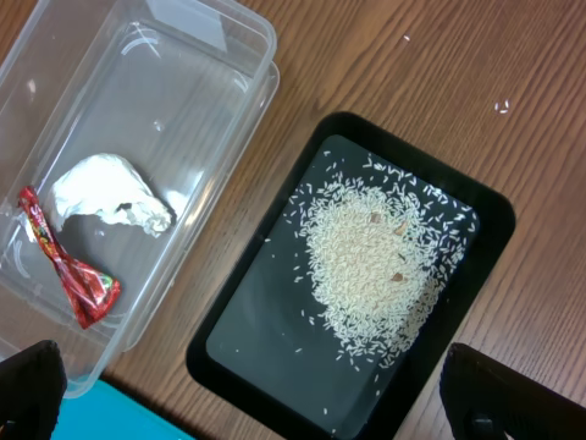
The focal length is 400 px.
L/R of the red wrapper near (92,287) w.r.t. gripper: Left
gripper advance needed to reach the red wrapper near (92,287): 24cm
approach-axis distance from the gripper tips to the black tray near (260,355): 22cm
